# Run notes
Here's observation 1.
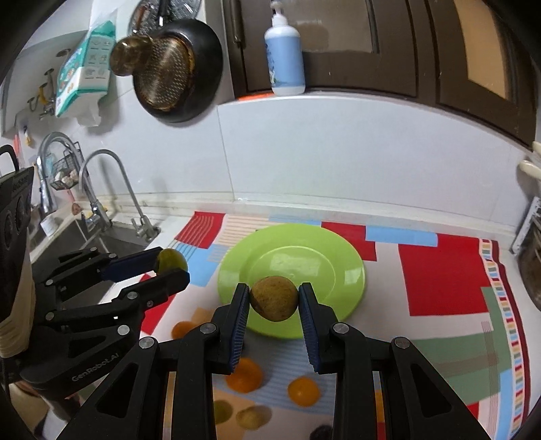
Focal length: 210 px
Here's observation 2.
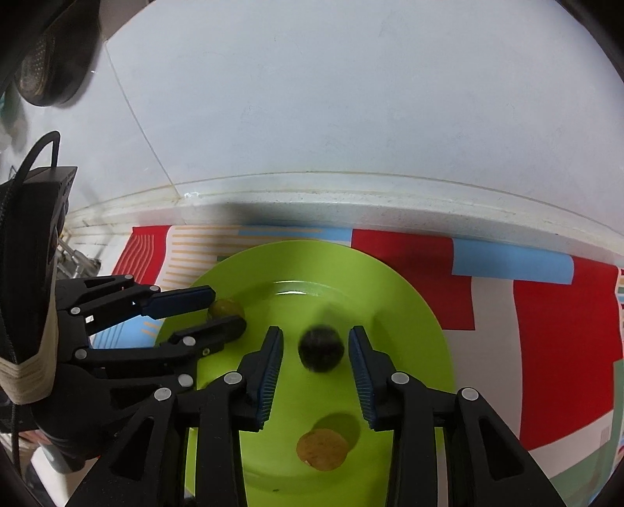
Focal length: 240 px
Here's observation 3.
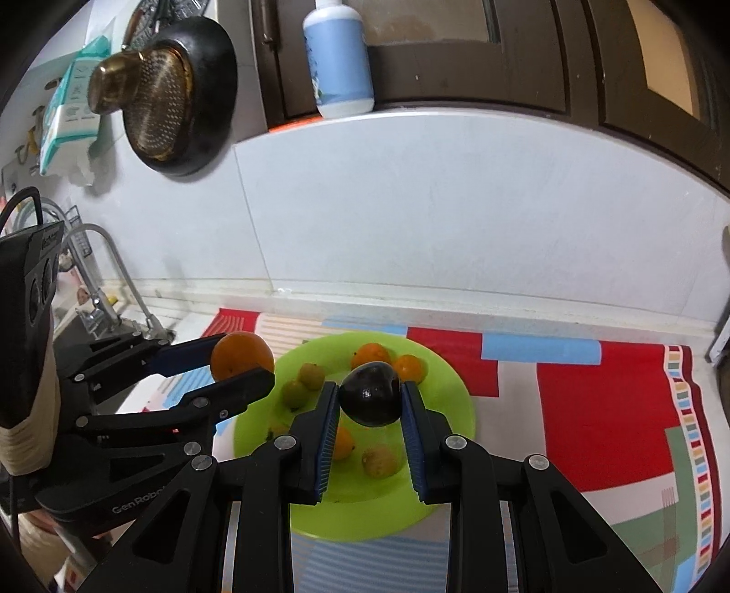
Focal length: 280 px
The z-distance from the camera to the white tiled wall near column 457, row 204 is 235mm.
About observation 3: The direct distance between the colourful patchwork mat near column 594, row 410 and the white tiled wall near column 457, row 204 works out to 247mm.
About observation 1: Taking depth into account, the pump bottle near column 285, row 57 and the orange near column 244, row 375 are 422mm apart.
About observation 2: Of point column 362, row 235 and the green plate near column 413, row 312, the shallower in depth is the green plate near column 413, row 312.
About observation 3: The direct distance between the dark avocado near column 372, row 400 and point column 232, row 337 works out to 98mm.
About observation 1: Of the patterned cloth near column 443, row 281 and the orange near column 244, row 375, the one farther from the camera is the patterned cloth.
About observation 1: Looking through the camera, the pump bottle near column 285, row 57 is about 239mm away.
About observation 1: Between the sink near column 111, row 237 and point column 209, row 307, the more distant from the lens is the sink near column 111, row 237.
